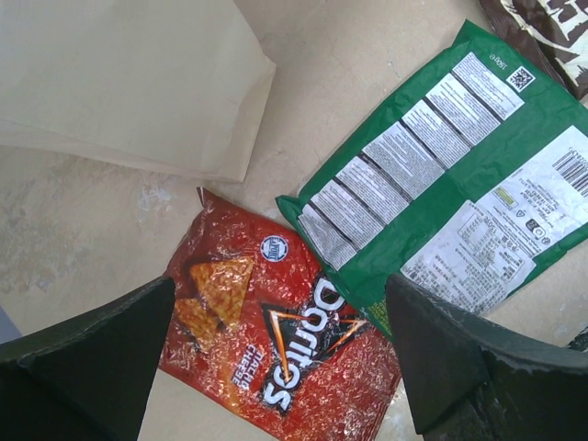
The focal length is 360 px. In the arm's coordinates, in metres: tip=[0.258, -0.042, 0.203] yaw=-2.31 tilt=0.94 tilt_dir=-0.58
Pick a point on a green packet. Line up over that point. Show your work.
Green packet: at (456, 190)
Spot straight below the gripper: (326, 269)
Error right in the image ≈ 0.109 m
Error up in the image ≈ 0.067 m
Image right, in the arm's axes = (cos(yaw), sin(yaw)) = (cos(-2.31), sin(-2.31)) = (-0.674, -0.739)
Image up, in the arm's axes = (-sin(yaw), cos(yaw)) = (0.739, -0.674)
Move = error right × image right + error up × image up = 0.109 × (-0.674, -0.739) + 0.067 × (0.739, -0.674) = (-0.024, -0.126) m
New position = tip + move = (0.258, -0.042) + (-0.024, -0.126) = (0.234, -0.168) m
Length of the move = √((-0.024)² + (-0.126)²) = 0.128 m
Lined up already (within 0.02 m)? 0.128 ≥ 0.02, so no
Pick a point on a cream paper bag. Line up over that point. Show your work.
Cream paper bag: at (150, 84)
Spot straight below the gripper: (326, 269)
Error right in the image ≈ -0.075 m
Error up in the image ≈ 0.102 m
Image right, in the arm's axes = (cos(yaw), sin(yaw)) = (cos(-2.31), sin(-2.31)) = (-0.674, -0.739)
Image up, in the arm's axes = (-sin(yaw), cos(yaw)) = (0.739, -0.674)
Move = error right × image right + error up × image up = -0.075 × (-0.674, -0.739) + 0.102 × (0.739, -0.674) = (0.126, -0.013) m
New position = tip + move = (0.258, -0.042) + (0.126, -0.013) = (0.384, -0.055) m
Length of the move = √(0.126² + (-0.013)²) = 0.127 m
Lined up already (within 0.02 m)? 0.127 ≥ 0.02, so no
